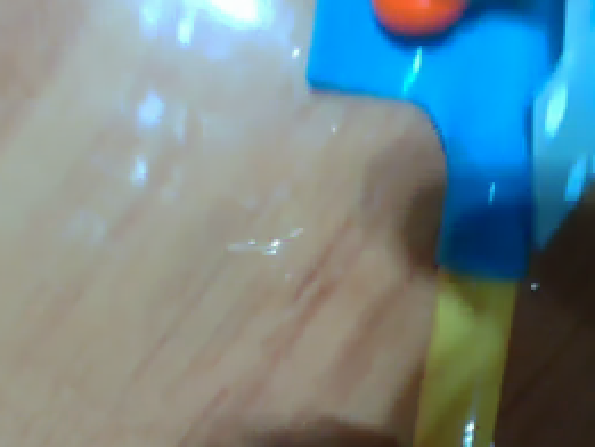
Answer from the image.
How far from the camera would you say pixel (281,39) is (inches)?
approximately 12.4 inches
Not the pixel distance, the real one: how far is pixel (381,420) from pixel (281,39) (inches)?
approximately 4.9 inches
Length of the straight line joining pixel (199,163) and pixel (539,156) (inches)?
approximately 4.0 inches
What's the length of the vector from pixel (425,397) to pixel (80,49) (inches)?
approximately 6.0 inches
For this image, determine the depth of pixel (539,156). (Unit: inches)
approximately 11.6 inches
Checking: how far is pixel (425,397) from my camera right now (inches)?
approximately 12.9 inches
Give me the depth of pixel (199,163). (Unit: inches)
approximately 12.6 inches
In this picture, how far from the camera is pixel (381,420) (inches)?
approximately 13.0 inches
